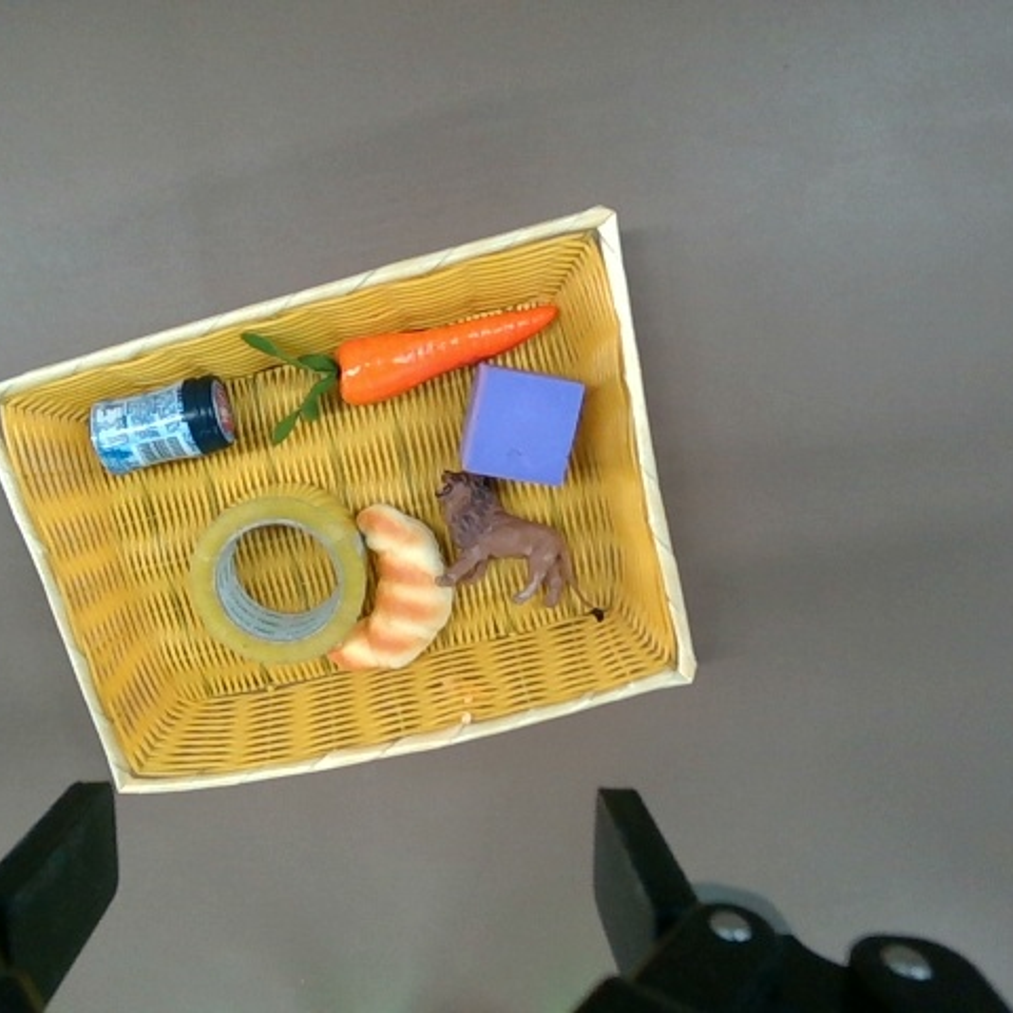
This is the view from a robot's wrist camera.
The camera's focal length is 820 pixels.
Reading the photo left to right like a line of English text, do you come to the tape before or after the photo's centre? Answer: Before.
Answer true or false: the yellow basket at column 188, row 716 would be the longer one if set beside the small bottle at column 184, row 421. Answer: True.
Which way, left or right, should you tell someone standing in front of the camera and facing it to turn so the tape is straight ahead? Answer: Right.
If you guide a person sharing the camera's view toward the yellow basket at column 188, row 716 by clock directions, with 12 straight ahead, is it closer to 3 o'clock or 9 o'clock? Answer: 9 o'clock.
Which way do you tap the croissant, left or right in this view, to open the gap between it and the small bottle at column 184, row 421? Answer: Right.
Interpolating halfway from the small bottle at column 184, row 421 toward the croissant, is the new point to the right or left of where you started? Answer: Right.
